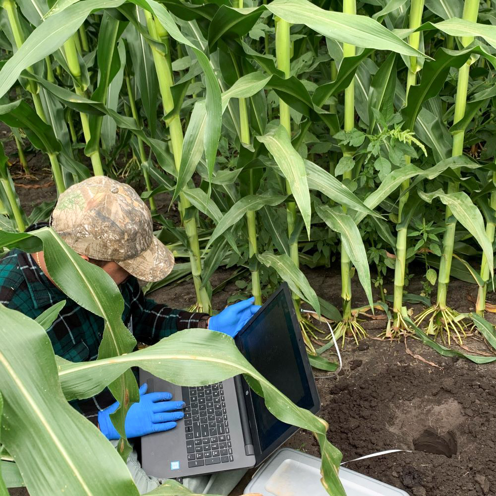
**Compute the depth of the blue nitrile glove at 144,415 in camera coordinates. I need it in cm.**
180

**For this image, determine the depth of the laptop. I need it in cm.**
188

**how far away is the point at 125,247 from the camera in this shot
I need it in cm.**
165

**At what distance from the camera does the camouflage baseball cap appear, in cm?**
163

